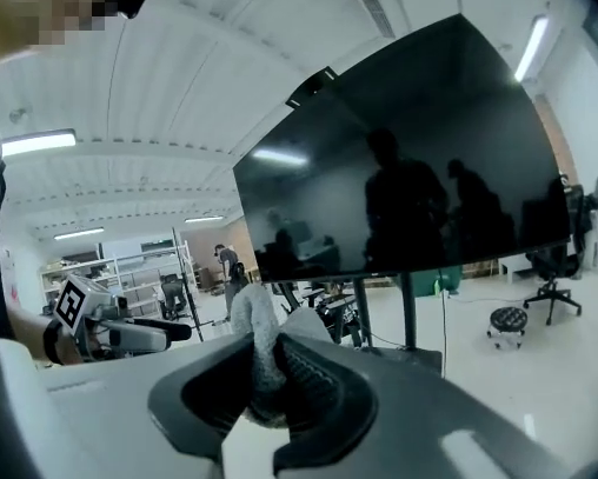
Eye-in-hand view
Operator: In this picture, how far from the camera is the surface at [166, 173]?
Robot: About 249.6 cm.
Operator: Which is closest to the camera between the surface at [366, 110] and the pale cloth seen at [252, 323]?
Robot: The pale cloth seen at [252, 323].
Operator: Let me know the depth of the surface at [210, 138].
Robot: About 216.6 cm.
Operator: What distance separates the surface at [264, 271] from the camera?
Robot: About 94.9 cm.
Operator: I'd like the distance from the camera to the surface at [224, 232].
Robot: About 503.7 cm.
